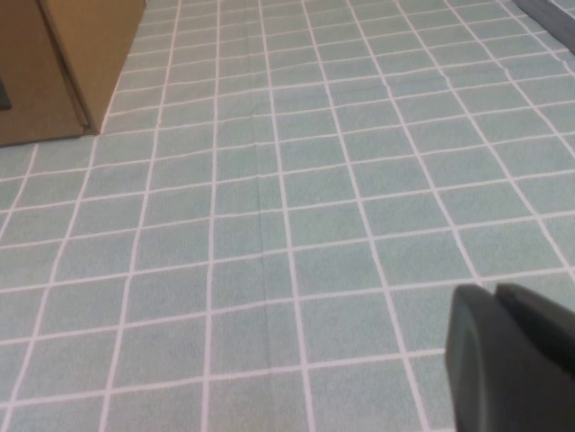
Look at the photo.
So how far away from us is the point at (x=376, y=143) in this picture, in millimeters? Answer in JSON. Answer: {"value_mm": 392}
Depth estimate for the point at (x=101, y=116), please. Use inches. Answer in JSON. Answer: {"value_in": 18.1}
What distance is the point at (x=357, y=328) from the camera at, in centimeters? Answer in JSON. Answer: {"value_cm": 27.1}
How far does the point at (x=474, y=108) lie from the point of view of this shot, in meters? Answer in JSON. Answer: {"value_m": 0.413}
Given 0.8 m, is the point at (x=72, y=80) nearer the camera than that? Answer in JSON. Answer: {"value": true}
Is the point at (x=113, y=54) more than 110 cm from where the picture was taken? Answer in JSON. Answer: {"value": false}
